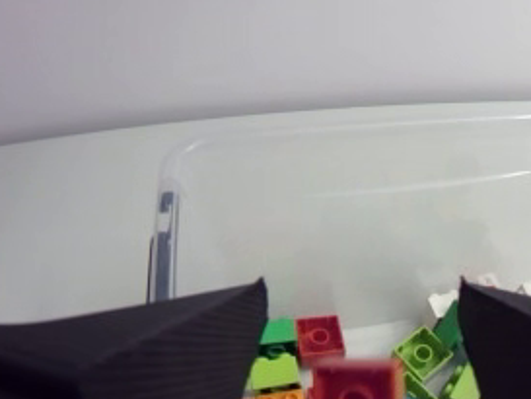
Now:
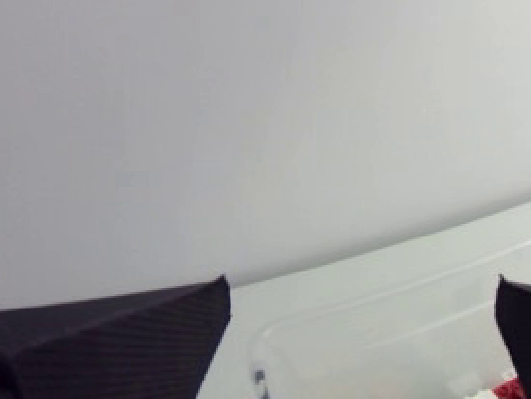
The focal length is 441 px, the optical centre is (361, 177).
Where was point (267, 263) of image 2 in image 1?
[240, 99]
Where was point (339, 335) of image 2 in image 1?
[287, 169]
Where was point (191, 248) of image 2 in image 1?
[158, 67]
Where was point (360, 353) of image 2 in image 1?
[312, 201]
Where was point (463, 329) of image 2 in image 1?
[449, 206]
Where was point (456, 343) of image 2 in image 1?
[435, 220]
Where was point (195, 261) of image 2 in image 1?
[160, 84]
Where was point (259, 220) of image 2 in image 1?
[239, 47]
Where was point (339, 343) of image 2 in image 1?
[285, 180]
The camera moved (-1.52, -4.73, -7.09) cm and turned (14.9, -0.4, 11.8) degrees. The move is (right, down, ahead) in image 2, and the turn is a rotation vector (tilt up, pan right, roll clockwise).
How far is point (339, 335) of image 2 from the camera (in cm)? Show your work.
In image 1: (287, 169)
Lens distortion: too large to triangulate
Depth by eye ≈ 28.7 cm
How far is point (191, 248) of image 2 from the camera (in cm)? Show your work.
In image 1: (158, 67)
Lens distortion: too large to triangulate
Depth by eye ≈ 53.3 cm
